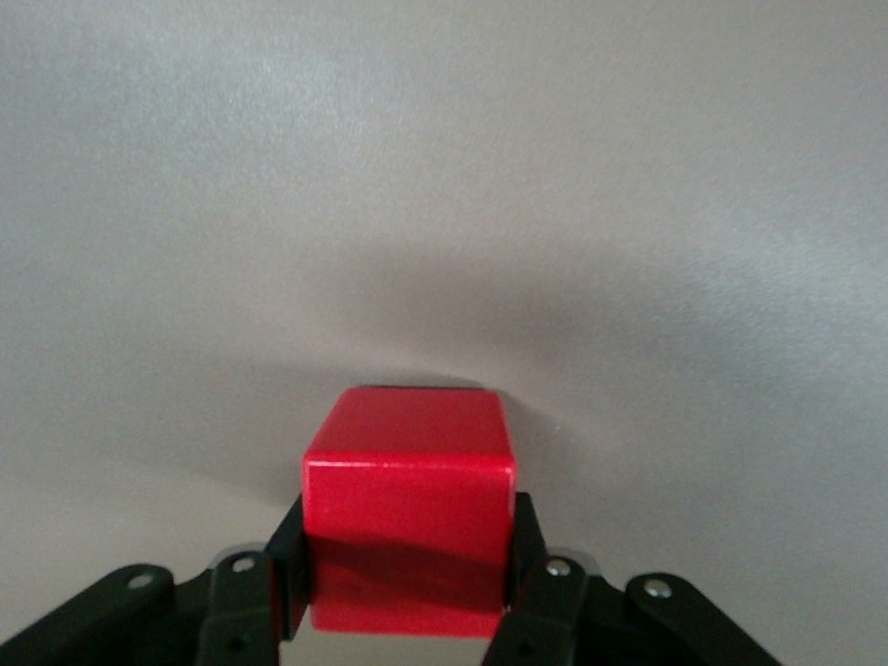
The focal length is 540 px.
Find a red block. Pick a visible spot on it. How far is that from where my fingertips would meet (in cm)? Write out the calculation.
Where the fingertips would meet: at (414, 542), depth ≈ 16.4 cm
Red block: at (408, 468), depth ≈ 12.4 cm
Ahead = object depth - fingertip depth = 12.4 - 16.4 = -4.0 cm
Right of the fingertips ≈ 0.1 cm
Down from the fingertips ≈ -3.3 cm
Total distance = sqrt(ahead^2 + right^2 + down^2) = sqrt((-4.0)^2 + 0.1^2 + (-3.3)^2) = 5.2 cm
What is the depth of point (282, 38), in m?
0.152
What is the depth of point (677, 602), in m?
0.102
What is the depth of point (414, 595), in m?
0.130
